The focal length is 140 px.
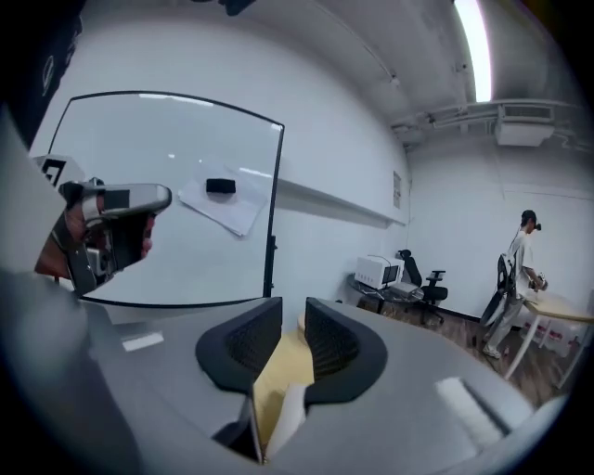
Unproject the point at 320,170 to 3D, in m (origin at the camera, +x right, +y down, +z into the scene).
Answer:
(0.176, -0.482, 0.993)

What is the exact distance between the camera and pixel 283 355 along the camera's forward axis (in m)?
0.431

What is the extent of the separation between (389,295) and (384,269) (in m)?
0.230

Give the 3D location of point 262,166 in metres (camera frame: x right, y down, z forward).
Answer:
(-0.160, -0.312, 0.599)

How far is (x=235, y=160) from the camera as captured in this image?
1.733 feet

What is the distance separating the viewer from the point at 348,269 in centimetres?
155.4

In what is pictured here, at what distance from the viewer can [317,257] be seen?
127.4 centimetres

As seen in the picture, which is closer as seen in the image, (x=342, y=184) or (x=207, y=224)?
(x=207, y=224)

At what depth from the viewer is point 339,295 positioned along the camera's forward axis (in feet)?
4.970

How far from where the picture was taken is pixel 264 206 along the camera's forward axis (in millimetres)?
627

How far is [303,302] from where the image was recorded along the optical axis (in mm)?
1233

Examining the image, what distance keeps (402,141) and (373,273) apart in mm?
2791

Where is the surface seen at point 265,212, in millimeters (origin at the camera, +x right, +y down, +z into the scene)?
(-143, -99, 632)

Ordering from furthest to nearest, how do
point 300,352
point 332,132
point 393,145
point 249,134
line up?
point 393,145, point 332,132, point 249,134, point 300,352

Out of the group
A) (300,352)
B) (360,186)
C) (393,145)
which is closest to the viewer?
(300,352)

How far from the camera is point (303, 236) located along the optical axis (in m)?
1.159

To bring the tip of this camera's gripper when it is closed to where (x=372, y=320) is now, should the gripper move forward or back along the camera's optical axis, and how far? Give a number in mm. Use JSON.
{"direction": "back", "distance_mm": 37}

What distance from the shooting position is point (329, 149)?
104.3 cm

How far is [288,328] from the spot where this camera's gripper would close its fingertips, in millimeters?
1362

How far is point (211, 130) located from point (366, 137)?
5.436 feet

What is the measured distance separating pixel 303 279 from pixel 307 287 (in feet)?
0.319

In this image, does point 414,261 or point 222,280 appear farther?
point 414,261

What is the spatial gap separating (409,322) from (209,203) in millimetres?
2761

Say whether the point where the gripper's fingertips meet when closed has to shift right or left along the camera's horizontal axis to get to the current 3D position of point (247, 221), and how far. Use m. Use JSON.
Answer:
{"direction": "left", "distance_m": 0.206}

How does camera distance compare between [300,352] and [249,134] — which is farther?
[249,134]

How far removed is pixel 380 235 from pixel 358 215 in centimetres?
66.2

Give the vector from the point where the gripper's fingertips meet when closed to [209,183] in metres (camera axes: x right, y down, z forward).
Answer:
(-0.322, -0.246, 0.355)
